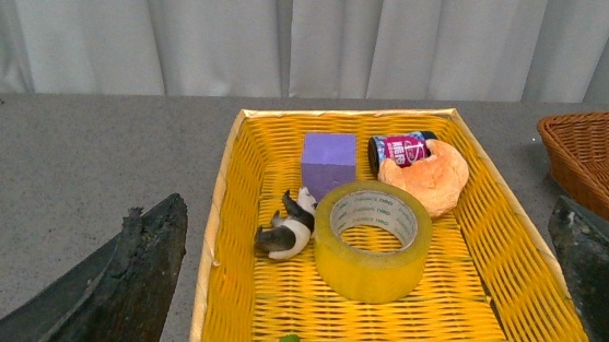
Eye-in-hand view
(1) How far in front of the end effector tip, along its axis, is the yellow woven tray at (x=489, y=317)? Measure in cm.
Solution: Around 16.5cm to go.
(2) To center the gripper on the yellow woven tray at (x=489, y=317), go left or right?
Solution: Right, I think.
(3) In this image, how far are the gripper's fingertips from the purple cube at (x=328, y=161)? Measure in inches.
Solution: The fingertips are 13.8in from the purple cube at (x=328, y=161).
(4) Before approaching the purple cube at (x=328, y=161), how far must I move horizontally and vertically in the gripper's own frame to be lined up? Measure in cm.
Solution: To line the gripper up with the purple cube at (x=328, y=161) in its own frame, it should move 0.6cm to the left and 18.6cm down.
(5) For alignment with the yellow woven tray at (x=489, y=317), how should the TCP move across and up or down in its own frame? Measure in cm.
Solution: The in-plane displacement from the gripper axis to the yellow woven tray at (x=489, y=317) amounts to 13.3cm to the right and 26.1cm down.
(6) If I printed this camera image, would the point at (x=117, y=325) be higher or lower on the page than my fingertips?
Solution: In the camera image, the point at (x=117, y=325) appears lower than the fingertips.
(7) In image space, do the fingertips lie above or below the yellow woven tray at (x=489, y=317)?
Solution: In the picture, the fingertips are above the yellow woven tray at (x=489, y=317).
